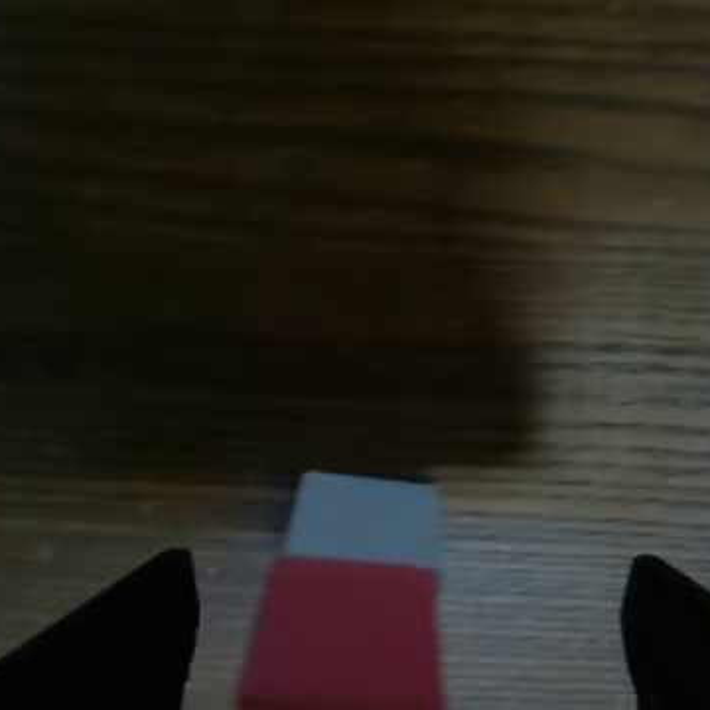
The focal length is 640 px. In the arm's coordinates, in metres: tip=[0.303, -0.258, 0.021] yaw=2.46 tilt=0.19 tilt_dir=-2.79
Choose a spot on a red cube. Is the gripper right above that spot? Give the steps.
Red cube: at (344, 632)
Spot straight below the gripper: (403, 593)
Offset right in the picture ≈ -0.008 m
Offset up in the picture ≈ 0.002 m
Picture right, in the arm's axes = (cos(yaw), sin(yaw)) = (cos(2.46), sin(2.46)) = (-0.777, 0.630)
Picture up, in the arm's axes = (-sin(yaw), cos(yaw)) = (-0.630, -0.777)
Move = offset right × picture right + offset up × picture up = -0.008 × (-0.777, 0.630) + 0.002 × (-0.630, -0.777) = (0.005, -0.007) m
Target = tip + move = (0.303, -0.258) + (0.005, -0.007) = (0.308, -0.265) m
Distance to move = √(0.005² + (-0.007)²) = 0.009 m
Lined up (within 0.02 m)? 0.009 < 0.02, so yes
